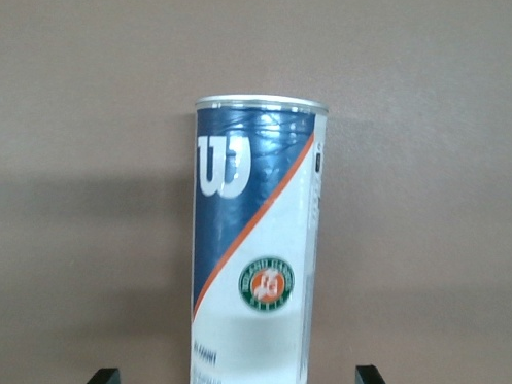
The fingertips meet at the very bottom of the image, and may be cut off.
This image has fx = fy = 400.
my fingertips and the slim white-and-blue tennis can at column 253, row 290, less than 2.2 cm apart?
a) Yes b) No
b) No
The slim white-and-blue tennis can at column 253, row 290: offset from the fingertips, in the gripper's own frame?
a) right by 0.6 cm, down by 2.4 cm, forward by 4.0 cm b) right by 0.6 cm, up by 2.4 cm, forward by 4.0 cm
b) right by 0.6 cm, up by 2.4 cm, forward by 4.0 cm
